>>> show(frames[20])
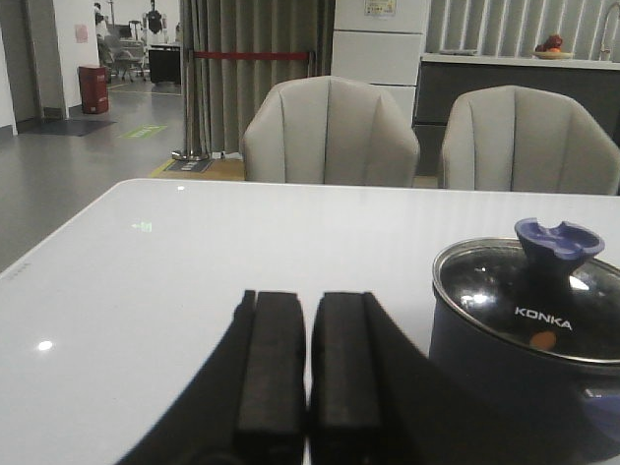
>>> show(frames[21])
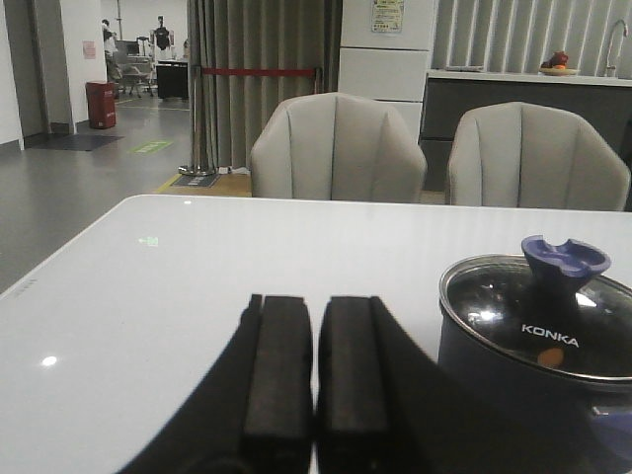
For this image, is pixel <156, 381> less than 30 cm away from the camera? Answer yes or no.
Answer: No.
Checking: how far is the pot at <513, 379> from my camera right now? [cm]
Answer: Roughly 31.9 cm.
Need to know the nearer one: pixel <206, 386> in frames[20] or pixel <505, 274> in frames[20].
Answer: Pixel <206, 386> in frames[20].
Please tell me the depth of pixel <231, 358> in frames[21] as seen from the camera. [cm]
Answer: Roughly 8.9 cm.
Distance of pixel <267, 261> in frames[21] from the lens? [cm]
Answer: Roughly 66.3 cm.
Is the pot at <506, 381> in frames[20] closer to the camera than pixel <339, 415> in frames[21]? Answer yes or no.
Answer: No.
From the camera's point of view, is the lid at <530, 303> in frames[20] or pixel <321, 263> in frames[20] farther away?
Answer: Pixel <321, 263> in frames[20].
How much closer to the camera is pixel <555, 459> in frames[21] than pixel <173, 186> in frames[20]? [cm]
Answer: 82.2 cm.
